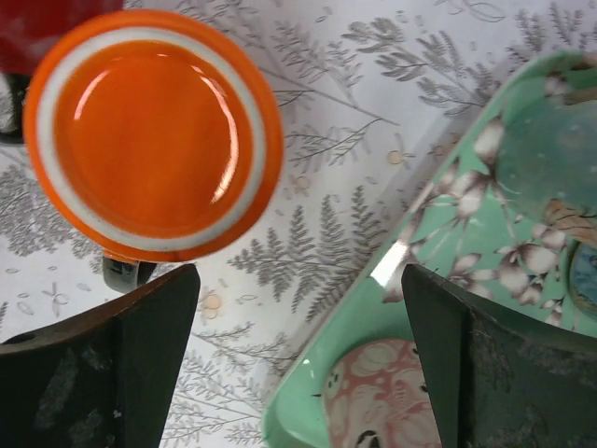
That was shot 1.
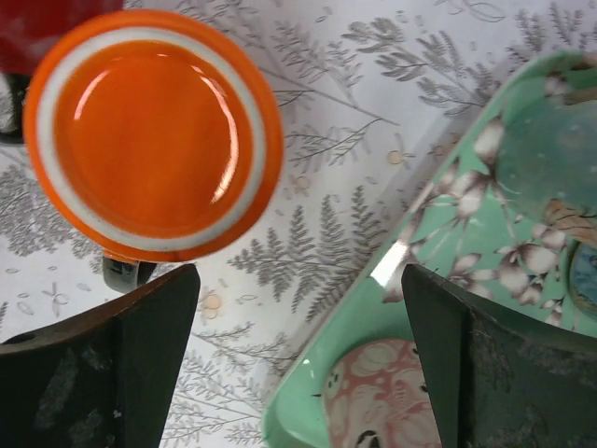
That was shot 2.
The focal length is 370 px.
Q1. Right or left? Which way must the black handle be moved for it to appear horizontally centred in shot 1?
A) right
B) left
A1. A) right

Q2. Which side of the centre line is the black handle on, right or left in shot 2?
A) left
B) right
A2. A) left

